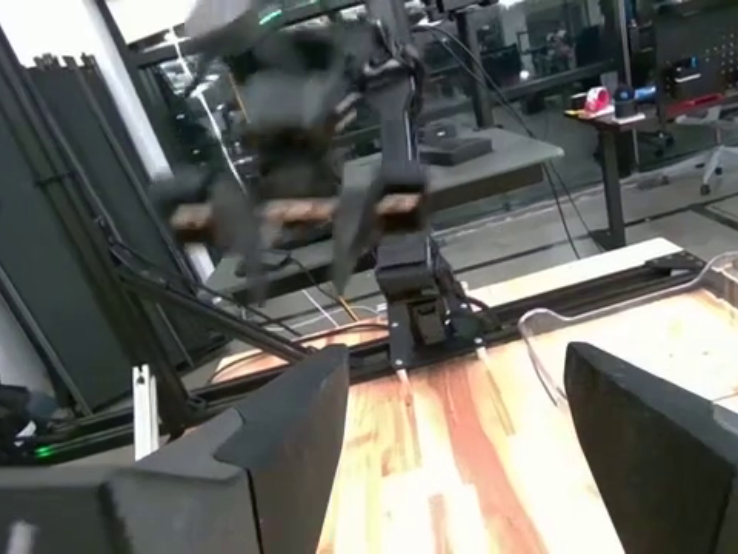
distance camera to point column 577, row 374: 3.7 inches
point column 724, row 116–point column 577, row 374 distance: 153.0 inches
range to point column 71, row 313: 108.1 inches
